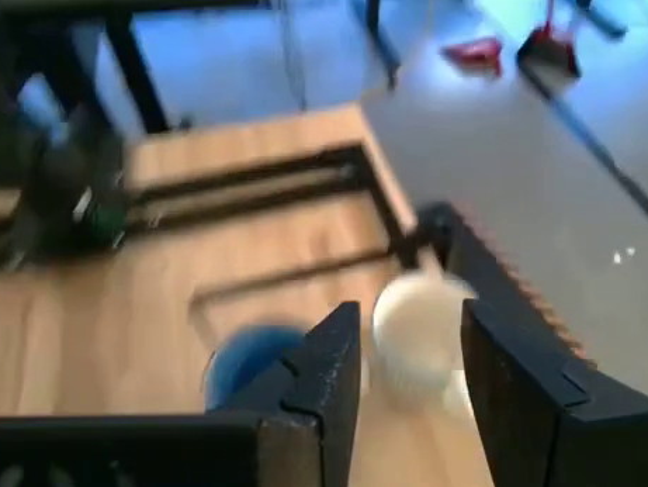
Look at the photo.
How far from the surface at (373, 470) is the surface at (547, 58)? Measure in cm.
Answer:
255.2cm
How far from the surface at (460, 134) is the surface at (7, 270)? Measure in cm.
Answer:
179.0cm
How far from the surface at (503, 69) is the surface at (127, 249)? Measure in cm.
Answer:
227.0cm
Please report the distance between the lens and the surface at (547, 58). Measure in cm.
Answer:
231.7cm
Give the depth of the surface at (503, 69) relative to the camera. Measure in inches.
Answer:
90.1in
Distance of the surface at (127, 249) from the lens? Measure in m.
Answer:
0.573m
